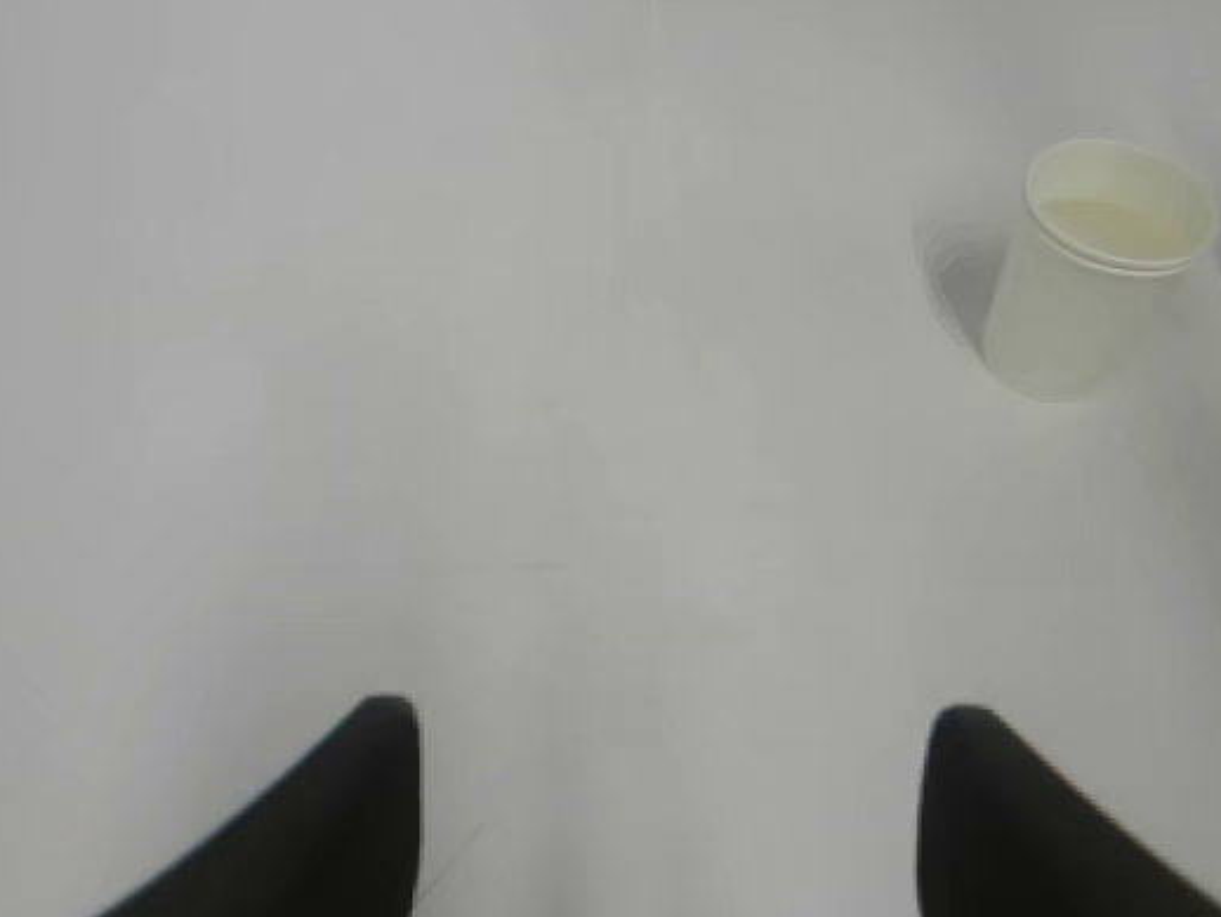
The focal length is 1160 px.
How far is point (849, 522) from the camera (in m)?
0.424
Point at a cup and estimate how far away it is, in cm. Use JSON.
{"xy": [1116, 222], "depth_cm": 45.8}
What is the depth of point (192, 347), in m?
0.447
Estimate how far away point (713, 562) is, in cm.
40.7
